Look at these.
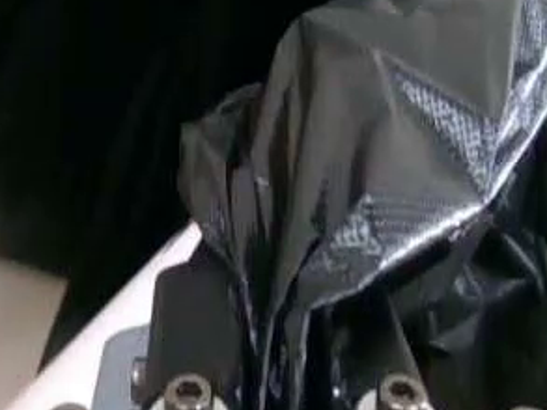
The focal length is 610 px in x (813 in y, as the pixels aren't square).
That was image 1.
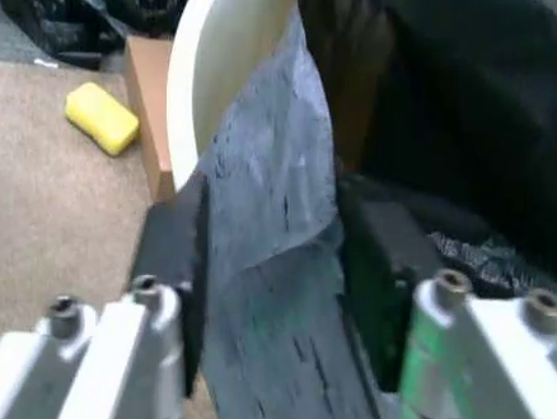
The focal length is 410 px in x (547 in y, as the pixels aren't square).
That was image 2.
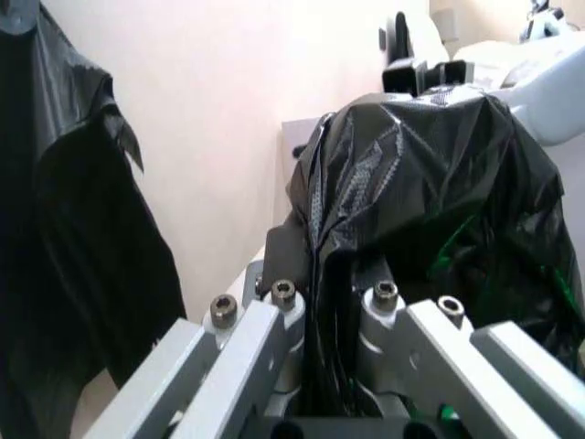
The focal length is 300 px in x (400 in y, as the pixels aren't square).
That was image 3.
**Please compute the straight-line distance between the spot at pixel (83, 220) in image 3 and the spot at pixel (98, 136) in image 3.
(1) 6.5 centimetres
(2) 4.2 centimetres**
(1)

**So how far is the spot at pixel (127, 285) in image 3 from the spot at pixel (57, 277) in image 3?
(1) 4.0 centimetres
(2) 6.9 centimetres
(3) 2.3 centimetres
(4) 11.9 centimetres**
(2)

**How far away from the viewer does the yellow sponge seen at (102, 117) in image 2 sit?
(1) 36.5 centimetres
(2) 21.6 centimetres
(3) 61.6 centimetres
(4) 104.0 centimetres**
(3)

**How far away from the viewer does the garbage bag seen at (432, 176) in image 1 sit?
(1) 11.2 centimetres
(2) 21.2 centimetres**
(1)

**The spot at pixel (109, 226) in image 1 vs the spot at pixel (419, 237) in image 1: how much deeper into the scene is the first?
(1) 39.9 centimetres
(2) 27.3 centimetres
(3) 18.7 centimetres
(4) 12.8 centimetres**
(3)

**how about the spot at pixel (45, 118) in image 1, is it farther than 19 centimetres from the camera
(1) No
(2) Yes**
(2)

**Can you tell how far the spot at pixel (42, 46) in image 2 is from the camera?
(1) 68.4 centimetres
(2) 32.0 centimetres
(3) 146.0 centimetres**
(1)

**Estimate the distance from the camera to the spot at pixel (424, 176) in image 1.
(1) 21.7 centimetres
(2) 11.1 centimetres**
(2)

